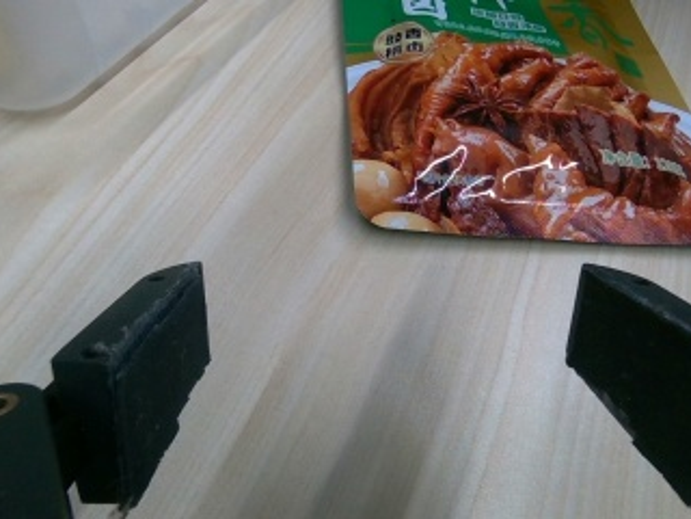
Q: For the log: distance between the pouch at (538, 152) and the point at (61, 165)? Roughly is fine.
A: roughly 17 cm
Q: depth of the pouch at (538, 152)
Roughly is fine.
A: roughly 18 cm
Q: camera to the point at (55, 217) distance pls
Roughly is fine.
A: roughly 15 cm
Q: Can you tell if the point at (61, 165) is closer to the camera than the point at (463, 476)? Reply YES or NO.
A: NO
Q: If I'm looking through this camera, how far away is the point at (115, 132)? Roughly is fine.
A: roughly 17 cm
